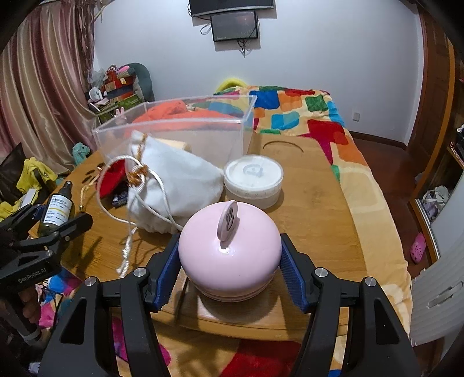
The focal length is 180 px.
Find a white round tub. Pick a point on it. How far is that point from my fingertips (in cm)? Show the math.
Where the fingertips would meet: at (229, 242), depth ≈ 12.9 cm
White round tub: at (254, 180), depth ≈ 17.8 cm
Forward = object depth − fingertip depth = 17.8 − 12.9 = 4.9 cm
Right of the fingertips ≈ 2.5 cm
Down from the fingertips ≈ -4.9 cm
Total distance = √(forward² + right² + down²) = √(4.9² + 2.5² + (-4.9)²) = 7.4 cm
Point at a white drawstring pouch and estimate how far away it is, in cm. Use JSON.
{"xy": [177, 182], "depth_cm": 14.1}
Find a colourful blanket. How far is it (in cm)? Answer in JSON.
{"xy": [313, 116], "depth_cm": 59.8}
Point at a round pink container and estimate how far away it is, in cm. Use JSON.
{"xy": [229, 253], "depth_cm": 8.5}
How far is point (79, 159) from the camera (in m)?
1.326
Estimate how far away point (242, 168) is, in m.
0.194
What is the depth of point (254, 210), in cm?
10.8
